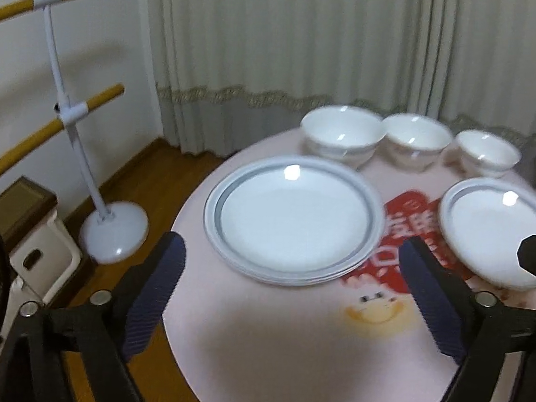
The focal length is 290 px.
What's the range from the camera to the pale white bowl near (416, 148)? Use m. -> around 0.390 m
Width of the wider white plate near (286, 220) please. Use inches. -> around 8.3 in
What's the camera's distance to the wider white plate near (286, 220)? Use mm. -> around 358 mm
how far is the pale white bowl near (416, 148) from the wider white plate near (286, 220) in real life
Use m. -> around 0.208 m
